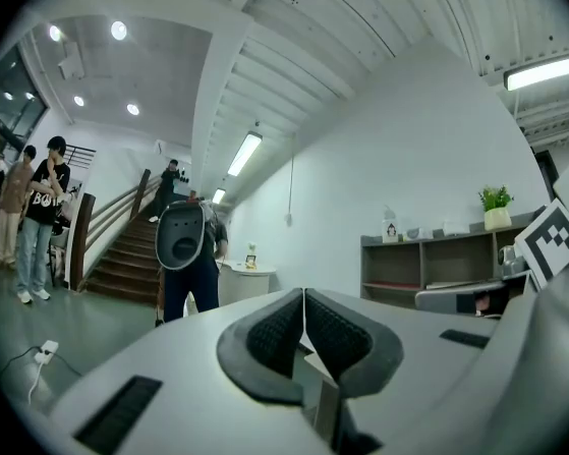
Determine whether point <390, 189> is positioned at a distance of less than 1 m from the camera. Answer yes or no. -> Yes
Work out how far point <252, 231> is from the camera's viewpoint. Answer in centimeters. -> 251.8
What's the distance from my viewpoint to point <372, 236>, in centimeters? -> 80.2
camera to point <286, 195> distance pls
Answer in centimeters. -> 178.4
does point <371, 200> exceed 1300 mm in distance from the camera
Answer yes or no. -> No
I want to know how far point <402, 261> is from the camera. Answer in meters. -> 0.648
